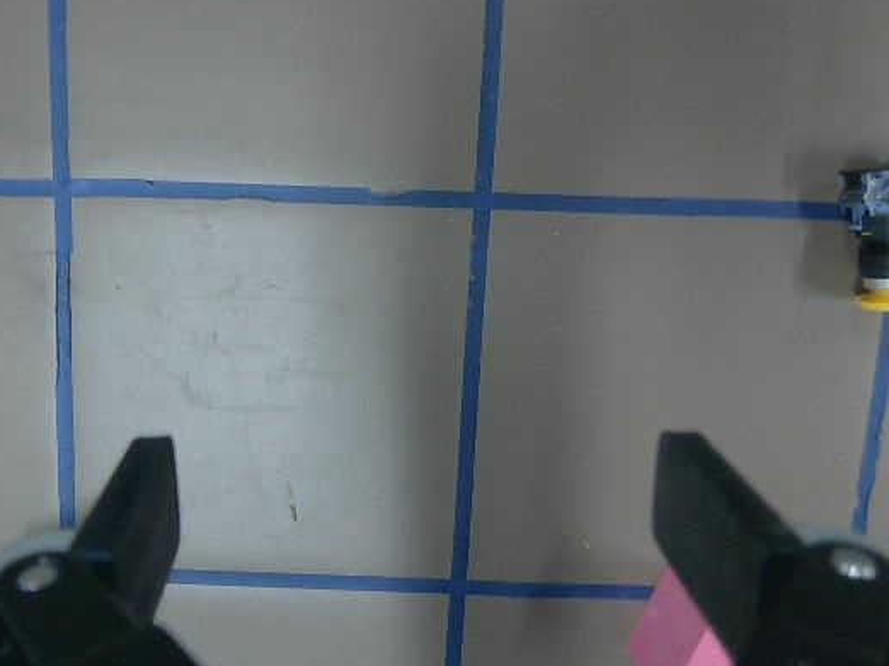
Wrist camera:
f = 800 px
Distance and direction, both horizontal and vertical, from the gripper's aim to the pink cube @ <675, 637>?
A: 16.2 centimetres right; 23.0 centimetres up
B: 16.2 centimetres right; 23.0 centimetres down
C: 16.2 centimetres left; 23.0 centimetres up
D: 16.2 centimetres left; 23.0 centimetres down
B: 16.2 centimetres right; 23.0 centimetres down

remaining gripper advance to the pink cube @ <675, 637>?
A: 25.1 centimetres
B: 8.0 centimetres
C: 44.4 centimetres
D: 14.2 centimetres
A: 25.1 centimetres

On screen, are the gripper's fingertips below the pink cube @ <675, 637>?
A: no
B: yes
A: no

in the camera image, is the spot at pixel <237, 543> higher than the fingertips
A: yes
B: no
B: no

